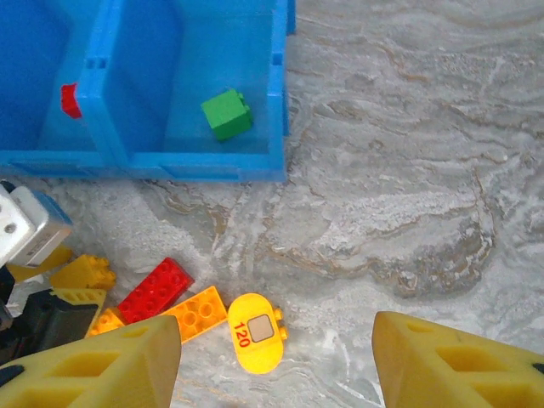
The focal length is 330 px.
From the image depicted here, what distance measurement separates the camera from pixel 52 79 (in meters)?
0.398

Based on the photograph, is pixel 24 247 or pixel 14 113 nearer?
pixel 24 247

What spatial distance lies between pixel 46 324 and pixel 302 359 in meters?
0.203

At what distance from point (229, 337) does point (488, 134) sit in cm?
32.2

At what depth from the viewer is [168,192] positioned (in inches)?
13.76

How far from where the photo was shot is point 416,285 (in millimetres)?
298

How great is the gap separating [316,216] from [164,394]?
0.837ft

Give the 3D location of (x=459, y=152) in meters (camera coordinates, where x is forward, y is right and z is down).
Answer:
(0.329, 0.186, -0.052)

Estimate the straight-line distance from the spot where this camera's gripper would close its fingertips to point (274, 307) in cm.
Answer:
22.0

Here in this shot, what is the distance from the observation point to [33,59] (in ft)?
1.226

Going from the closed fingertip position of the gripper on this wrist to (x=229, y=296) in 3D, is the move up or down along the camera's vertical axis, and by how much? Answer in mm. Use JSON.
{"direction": "down", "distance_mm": 51}

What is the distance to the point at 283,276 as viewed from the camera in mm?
312

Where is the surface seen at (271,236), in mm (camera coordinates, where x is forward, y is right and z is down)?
(325, -2, 32)

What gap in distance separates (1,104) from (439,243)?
0.457m

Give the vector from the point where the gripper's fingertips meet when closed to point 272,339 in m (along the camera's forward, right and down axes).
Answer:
(0.175, -0.002, 0.074)

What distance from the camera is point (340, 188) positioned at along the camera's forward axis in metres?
0.331

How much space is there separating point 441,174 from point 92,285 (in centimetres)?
34.6

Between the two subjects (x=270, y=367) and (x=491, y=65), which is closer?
(x=270, y=367)

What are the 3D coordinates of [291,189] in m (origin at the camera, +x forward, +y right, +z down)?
(0.336, 0.018, -0.015)

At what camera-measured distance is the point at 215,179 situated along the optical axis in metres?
0.323

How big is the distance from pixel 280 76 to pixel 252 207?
5.35 inches

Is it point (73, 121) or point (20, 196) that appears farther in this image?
point (73, 121)

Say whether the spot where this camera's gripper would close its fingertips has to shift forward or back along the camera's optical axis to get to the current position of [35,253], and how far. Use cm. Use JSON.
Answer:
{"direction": "forward", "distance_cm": 13.1}

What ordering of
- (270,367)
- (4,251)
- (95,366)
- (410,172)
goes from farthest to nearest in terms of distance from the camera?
(410,172), (270,367), (4,251), (95,366)

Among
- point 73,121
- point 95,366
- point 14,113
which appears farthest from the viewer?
point 73,121

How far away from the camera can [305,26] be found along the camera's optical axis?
0.393 metres

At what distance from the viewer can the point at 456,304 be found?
0.290 meters
